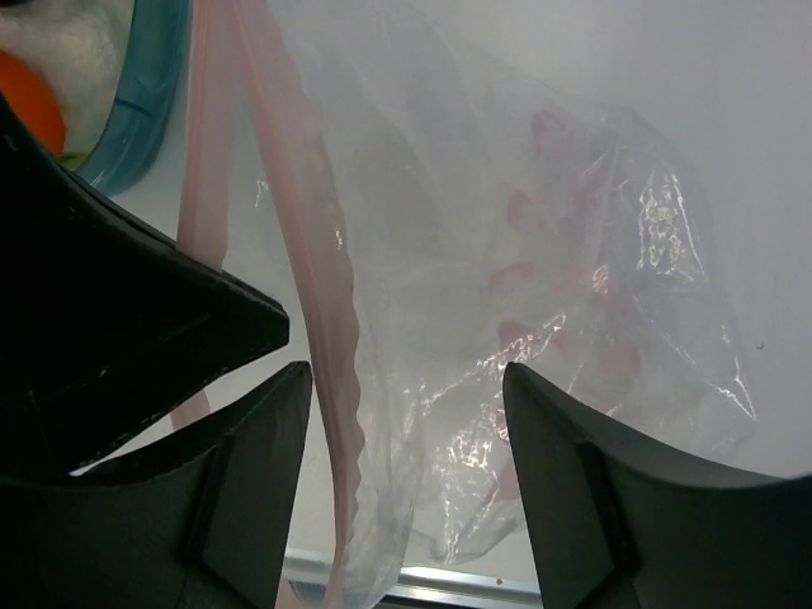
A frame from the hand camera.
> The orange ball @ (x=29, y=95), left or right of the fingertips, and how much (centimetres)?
Left 19.8 centimetres
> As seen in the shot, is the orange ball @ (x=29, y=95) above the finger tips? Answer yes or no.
Yes
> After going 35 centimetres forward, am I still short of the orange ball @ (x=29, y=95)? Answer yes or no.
No
